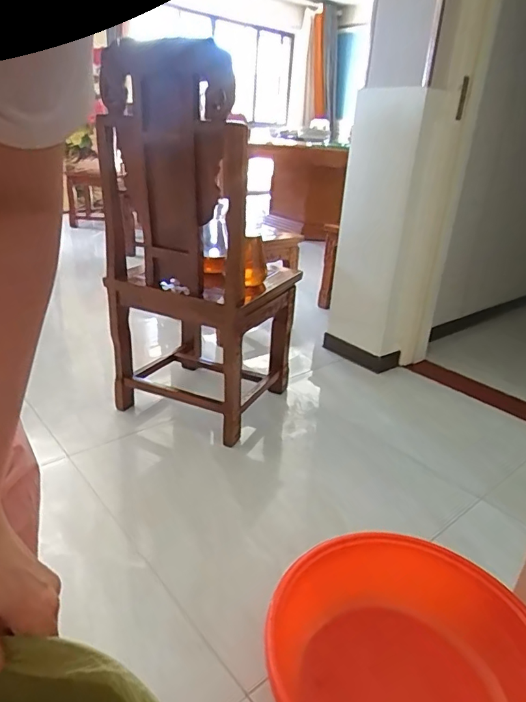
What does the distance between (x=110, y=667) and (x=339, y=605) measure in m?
0.767

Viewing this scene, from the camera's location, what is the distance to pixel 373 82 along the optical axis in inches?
64.86

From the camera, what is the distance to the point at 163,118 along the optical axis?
111.5 centimetres

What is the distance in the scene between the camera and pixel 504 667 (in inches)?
32.02

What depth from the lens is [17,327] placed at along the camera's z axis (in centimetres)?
34.4

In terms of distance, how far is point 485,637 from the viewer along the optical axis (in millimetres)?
853

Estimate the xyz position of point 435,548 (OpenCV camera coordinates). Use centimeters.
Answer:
(34.4, 39.4, 96.4)

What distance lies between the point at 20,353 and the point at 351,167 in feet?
5.381

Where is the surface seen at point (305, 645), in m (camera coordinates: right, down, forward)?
(0.078, 0.539, 0.885)

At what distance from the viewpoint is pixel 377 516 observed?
1277mm

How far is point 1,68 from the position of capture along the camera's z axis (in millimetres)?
271

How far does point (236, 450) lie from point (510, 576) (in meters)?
0.750

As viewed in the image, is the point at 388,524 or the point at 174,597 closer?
the point at 174,597

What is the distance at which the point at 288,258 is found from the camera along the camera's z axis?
208.1cm

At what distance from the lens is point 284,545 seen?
3.696 feet

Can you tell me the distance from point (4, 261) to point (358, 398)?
59.16 inches

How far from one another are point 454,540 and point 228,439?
64.7 cm

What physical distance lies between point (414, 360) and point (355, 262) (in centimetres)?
49.0

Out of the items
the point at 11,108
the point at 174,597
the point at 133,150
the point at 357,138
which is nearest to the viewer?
the point at 11,108

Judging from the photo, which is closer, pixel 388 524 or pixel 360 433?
pixel 388 524

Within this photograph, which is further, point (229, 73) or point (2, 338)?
point (229, 73)

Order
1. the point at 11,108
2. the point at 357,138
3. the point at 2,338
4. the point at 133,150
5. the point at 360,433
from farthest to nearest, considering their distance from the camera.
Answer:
the point at 357,138 > the point at 360,433 > the point at 133,150 > the point at 2,338 > the point at 11,108

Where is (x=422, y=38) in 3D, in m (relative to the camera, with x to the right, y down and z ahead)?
(0.490, -0.959, 1.484)
